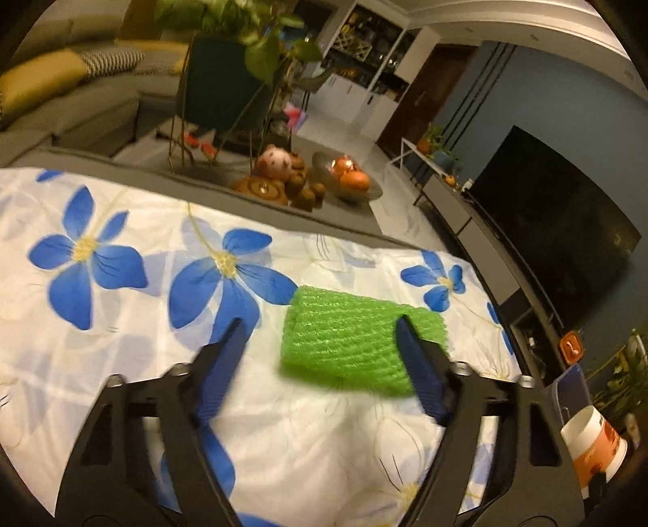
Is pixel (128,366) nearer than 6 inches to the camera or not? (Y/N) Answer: Y
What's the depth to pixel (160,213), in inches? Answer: Close to 6 inches.
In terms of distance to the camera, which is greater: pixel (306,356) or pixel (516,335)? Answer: Farther: pixel (516,335)
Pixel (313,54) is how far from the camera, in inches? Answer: About 11 inches.
